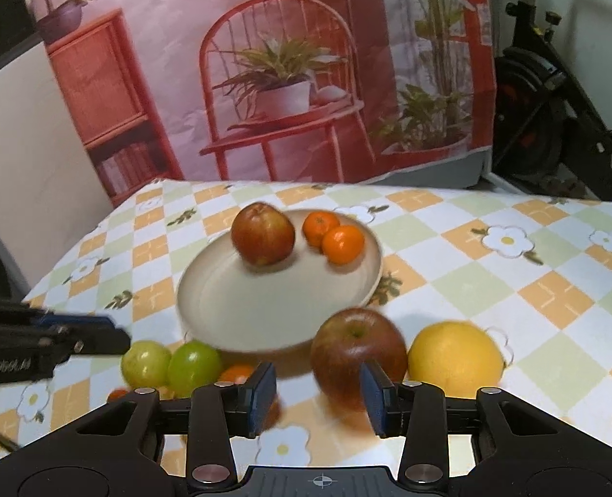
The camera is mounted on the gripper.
<question>How far does the camera sit from pixel (102, 60)?
(a) 16.6 cm
(b) 68.3 cm
(c) 42.6 cm
(d) 26.6 cm</question>
<answer>(b) 68.3 cm</answer>
<question>depth check: pixel (502, 426) vs pixel (364, 201), which is farther
(a) pixel (502, 426)
(b) pixel (364, 201)</question>
<answer>(b) pixel (364, 201)</answer>
<question>Is pixel (132, 330) nearer to the camera than pixel (523, 43), or the other way round?
(a) pixel (132, 330)
(b) pixel (523, 43)</question>
<answer>(a) pixel (132, 330)</answer>
<question>Determine the distance from pixel (397, 347) to pixel (243, 453).
(a) 13.0 cm
(b) 6.1 cm</question>
<answer>(a) 13.0 cm</answer>
<question>What's the depth to pixel (397, 347)?
(a) 2.4 cm
(b) 4.9 cm
(c) 10.1 cm
(d) 20.6 cm</question>
<answer>(d) 20.6 cm</answer>
